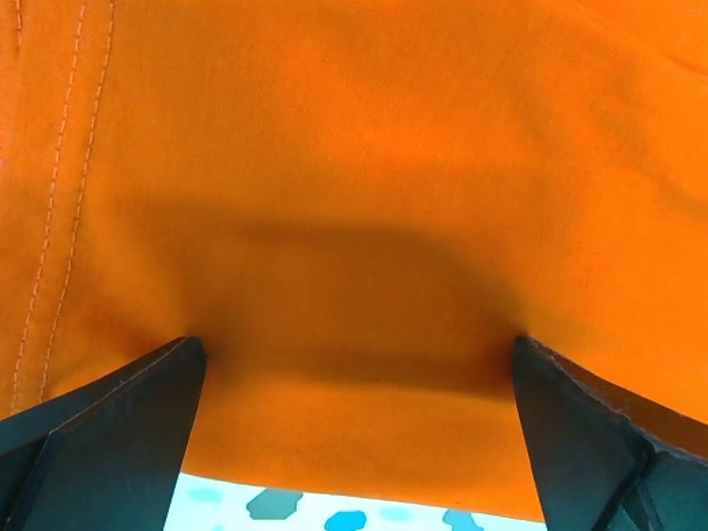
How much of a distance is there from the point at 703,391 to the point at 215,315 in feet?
0.468

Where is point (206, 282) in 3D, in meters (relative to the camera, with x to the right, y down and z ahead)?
(-0.038, 0.004, 0.140)

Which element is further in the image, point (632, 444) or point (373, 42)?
point (373, 42)

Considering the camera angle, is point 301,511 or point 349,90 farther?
point 301,511

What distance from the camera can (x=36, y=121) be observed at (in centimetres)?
12.5

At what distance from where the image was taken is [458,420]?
0.507ft

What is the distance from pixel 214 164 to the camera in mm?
128

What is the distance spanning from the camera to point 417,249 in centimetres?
13.6

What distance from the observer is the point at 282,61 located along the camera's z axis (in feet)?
0.395

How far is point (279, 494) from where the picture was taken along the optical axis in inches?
7.05

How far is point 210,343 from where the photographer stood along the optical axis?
0.482 feet

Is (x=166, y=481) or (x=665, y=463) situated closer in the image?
(x=665, y=463)

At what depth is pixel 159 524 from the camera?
12.2 centimetres

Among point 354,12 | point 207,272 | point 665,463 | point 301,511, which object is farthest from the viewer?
point 301,511

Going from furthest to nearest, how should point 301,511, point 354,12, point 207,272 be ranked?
point 301,511, point 207,272, point 354,12

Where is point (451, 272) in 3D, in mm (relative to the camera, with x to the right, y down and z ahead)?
(26, 2, 138)

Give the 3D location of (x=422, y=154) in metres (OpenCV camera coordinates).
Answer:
(0.017, -0.027, 0.127)

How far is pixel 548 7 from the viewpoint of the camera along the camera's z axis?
115 mm

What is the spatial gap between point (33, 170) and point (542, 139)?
0.122m

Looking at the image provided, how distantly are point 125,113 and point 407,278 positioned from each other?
0.079 m

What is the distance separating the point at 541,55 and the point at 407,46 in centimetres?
3.1

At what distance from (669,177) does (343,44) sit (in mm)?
88

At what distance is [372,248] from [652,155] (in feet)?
0.243
